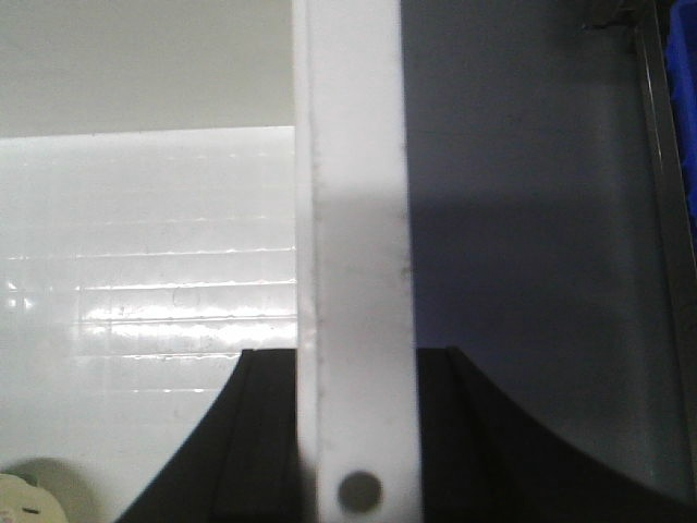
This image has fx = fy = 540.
- Is the spot at (499, 257) nearer than 220 cm to the camera or not? Yes or no?
- yes
- Is the spot at (208, 119) nearer than 30 cm to the camera or not? Yes or no?
- no
- Is the spot at (503, 148) nearer than 46 cm to the camera or not? Yes or no?
- no
- Is the spot at (326, 406) nearer than 20 cm to the camera or not? Yes or no?
- yes
- Is the spot at (426, 355) nearer than 20 cm to the camera or not? Yes or no?
- yes
